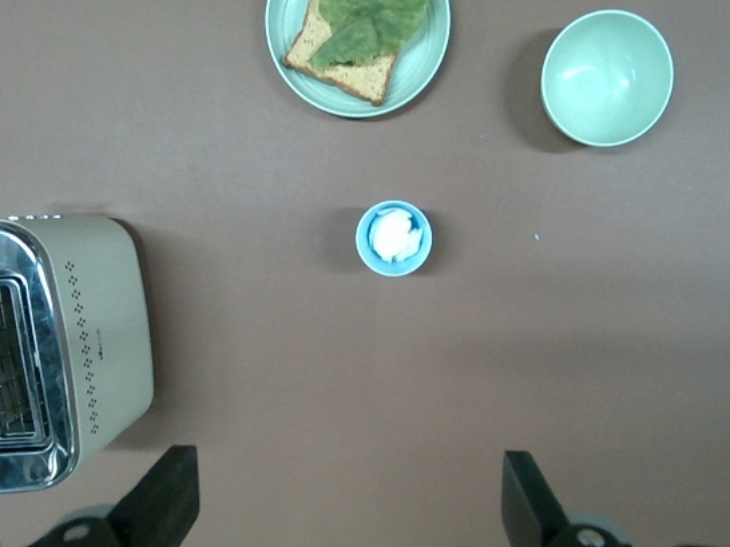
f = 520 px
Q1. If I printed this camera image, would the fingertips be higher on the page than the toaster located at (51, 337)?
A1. no

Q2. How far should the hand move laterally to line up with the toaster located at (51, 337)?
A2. left 28.6 centimetres

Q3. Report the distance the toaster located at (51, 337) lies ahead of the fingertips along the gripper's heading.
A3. 29.3 centimetres

